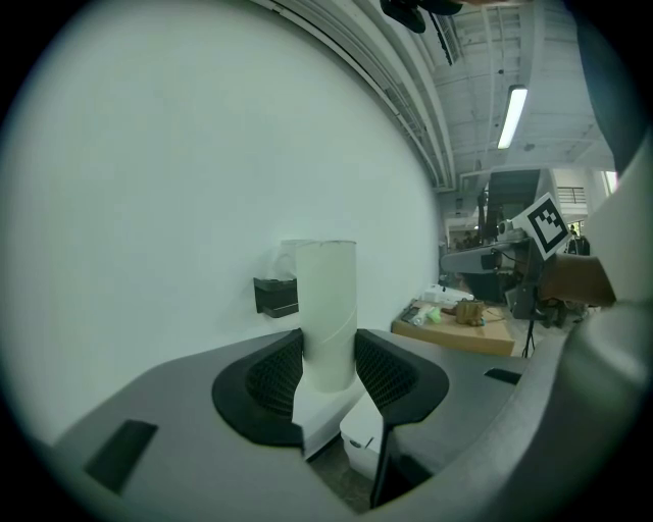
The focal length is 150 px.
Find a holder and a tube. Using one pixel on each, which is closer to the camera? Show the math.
Holder: at (277, 297), depth ≈ 39.3 cm
Tube: at (329, 315), depth ≈ 8.8 cm
Comparison: 8.8 < 39.3
Closer: tube
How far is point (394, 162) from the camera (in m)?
1.133
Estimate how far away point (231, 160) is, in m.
0.317
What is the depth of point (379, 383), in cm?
7.1
